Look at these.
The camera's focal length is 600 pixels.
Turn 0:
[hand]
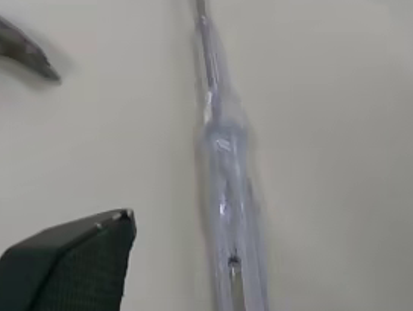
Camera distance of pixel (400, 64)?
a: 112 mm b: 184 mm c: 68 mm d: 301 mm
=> b
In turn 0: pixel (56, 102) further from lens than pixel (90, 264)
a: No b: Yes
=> b
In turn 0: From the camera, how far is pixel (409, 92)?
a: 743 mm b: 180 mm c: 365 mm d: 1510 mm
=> b
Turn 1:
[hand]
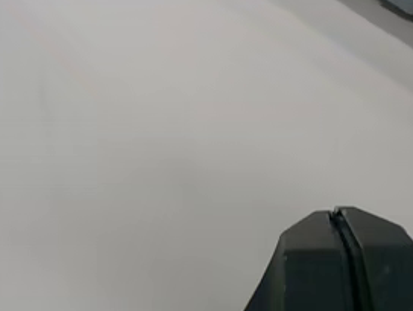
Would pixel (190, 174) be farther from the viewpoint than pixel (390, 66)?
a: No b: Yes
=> a
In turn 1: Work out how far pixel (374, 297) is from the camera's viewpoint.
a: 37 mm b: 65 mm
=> b
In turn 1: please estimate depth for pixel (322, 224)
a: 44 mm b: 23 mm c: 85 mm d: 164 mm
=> c
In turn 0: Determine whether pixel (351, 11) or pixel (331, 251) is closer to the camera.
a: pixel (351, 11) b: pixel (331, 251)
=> b
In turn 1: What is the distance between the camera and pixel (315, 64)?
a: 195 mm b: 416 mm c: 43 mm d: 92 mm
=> a
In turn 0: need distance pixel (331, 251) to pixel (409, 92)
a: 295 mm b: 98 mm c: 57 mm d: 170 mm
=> c
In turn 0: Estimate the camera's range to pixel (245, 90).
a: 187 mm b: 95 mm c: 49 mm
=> a
